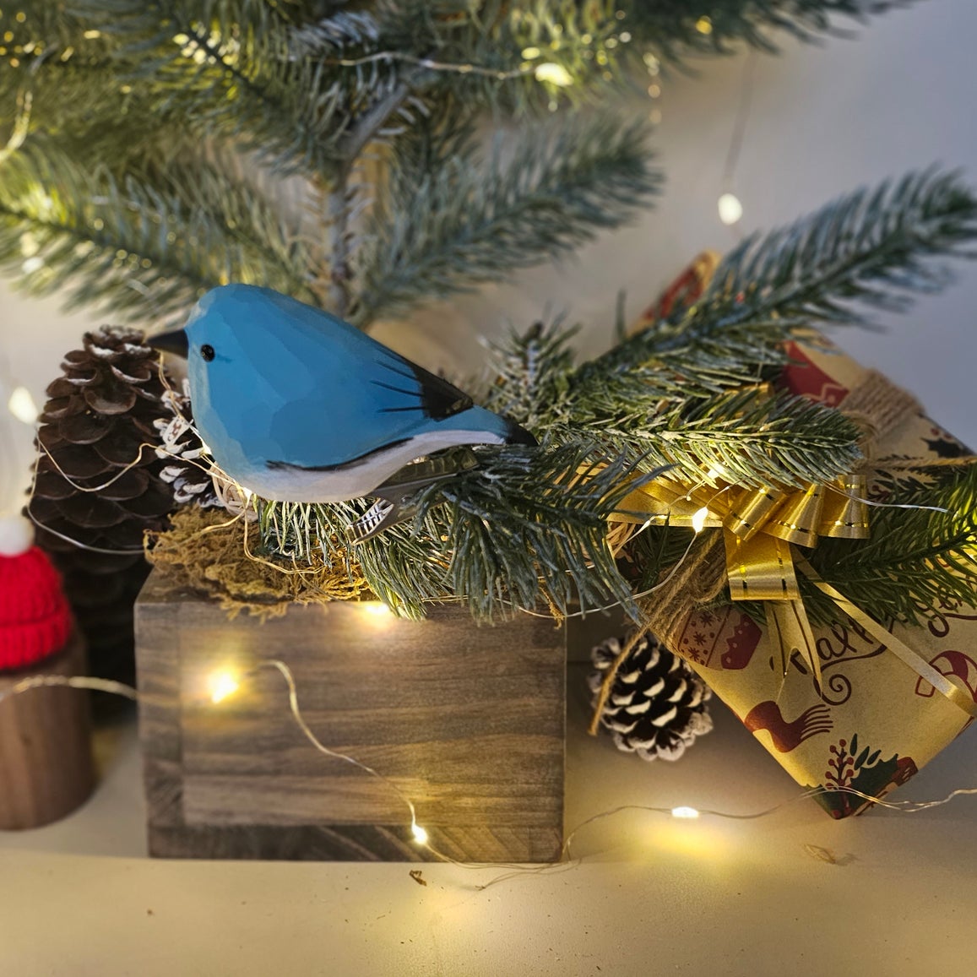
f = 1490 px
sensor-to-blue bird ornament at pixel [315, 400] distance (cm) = 38
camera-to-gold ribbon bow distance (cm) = 44
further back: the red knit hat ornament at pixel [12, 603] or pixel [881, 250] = red knit hat ornament at pixel [12, 603]
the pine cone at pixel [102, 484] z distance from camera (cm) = 47
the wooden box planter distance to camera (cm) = 44
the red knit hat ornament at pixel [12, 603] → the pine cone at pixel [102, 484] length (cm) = 5
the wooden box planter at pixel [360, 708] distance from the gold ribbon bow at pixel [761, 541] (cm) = 13
